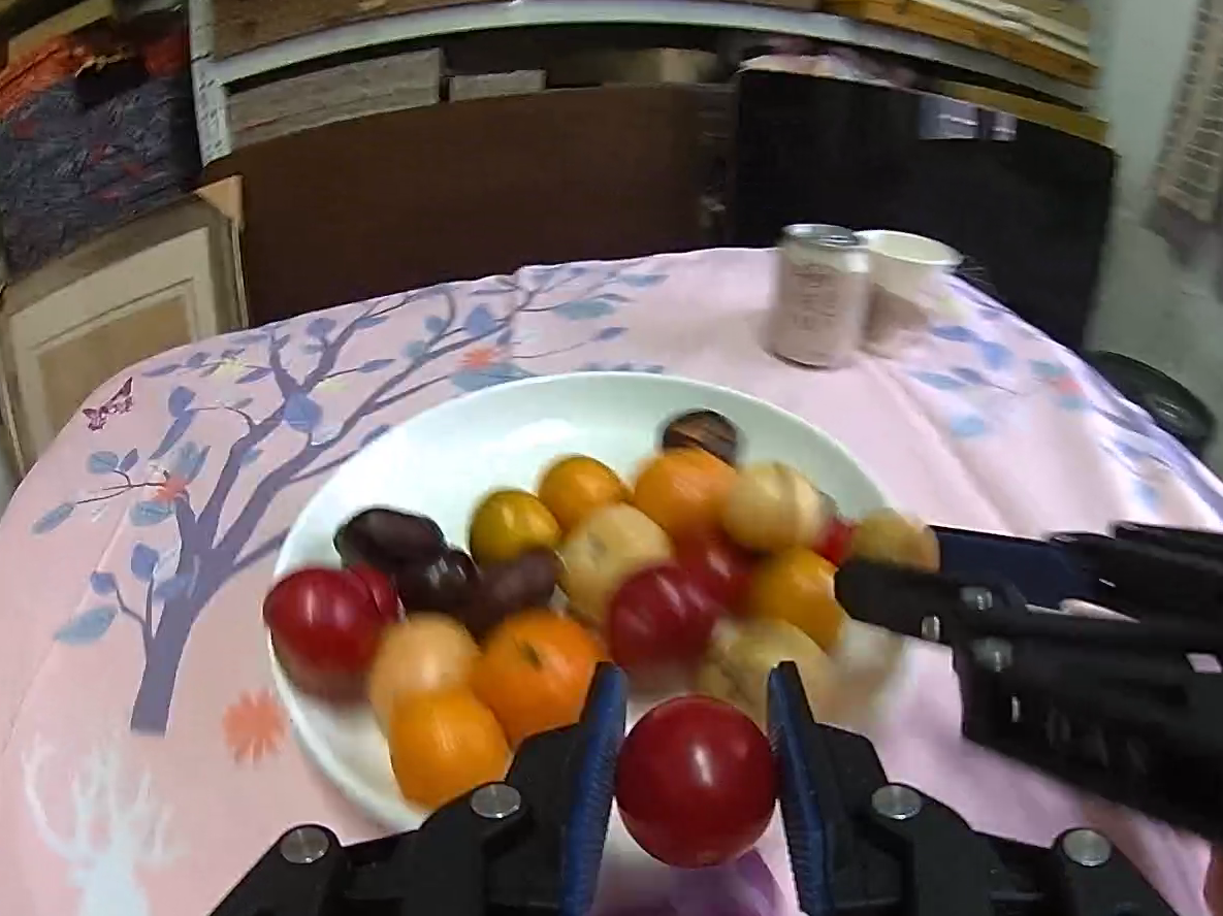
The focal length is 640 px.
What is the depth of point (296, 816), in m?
0.174
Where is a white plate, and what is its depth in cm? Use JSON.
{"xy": [436, 464], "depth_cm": 28.9}
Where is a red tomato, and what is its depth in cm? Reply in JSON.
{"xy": [694, 766], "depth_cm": 10.0}
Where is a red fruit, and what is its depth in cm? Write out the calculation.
Pixel: (660, 618)
Edges: (635, 671), (685, 570)
Span in pixels = sqrt((685 - 635)^2 + (671 - 570)^2) = 113 px
Actual span: about 3.5 cm
Depth = focal length * actual span / span in pixels = 640 * 3.5 / 113 = 19.8 cm
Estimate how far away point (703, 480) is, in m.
0.252
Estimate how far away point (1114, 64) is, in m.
0.992
